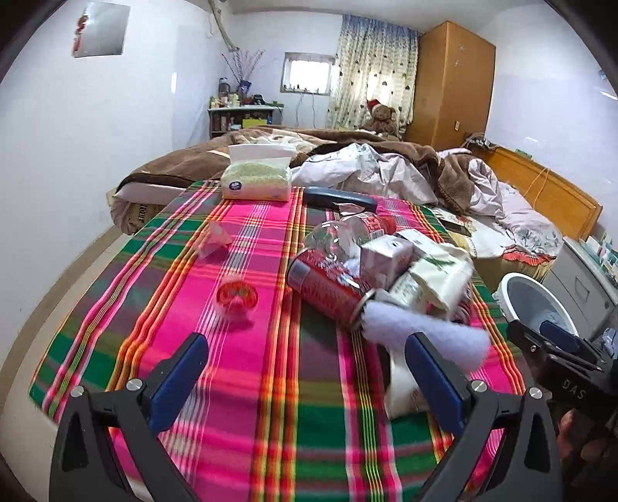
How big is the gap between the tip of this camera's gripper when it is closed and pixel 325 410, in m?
0.082

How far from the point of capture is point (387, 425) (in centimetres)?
15.0

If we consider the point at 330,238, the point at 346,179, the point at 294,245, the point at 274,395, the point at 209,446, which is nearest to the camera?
the point at 209,446

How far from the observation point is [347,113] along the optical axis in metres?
2.198

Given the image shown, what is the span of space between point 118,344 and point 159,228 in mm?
229

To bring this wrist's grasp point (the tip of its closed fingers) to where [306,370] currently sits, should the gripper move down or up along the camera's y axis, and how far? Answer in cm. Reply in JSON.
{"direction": "down", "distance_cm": 5.4}

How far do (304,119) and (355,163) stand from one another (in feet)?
6.879

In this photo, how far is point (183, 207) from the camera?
1.324 ft

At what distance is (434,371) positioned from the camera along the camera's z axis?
0.077m

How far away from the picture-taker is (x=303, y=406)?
16.0 centimetres

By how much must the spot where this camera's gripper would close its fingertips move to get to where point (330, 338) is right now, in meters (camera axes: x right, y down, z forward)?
(0.024, 0.034, 0.089)

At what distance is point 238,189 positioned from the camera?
0.423 m

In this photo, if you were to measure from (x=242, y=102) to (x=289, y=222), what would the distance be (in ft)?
8.045

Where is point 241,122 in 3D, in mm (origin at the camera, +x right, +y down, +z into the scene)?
(-678, -1522, 2133)

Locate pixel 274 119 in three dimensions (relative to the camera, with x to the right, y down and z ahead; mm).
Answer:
(-322, -1523, 2118)

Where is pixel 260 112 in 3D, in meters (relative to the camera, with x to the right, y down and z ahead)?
(-0.476, -1.609, 2.091)

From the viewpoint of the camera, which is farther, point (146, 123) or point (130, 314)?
point (146, 123)

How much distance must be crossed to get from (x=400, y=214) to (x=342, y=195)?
13.8 centimetres

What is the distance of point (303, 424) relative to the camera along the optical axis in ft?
0.488

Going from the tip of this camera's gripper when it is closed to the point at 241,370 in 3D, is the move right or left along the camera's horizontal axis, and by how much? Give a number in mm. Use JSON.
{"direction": "left", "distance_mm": 52}

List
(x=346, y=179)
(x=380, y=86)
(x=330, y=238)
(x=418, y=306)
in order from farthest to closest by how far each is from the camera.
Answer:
(x=380, y=86) → (x=346, y=179) → (x=330, y=238) → (x=418, y=306)

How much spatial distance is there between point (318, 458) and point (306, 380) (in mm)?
68

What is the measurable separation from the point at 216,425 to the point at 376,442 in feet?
0.396

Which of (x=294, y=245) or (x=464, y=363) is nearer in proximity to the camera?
(x=464, y=363)

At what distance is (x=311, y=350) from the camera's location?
8.10 inches

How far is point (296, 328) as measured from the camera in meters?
0.225

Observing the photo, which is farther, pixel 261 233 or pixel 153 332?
pixel 261 233
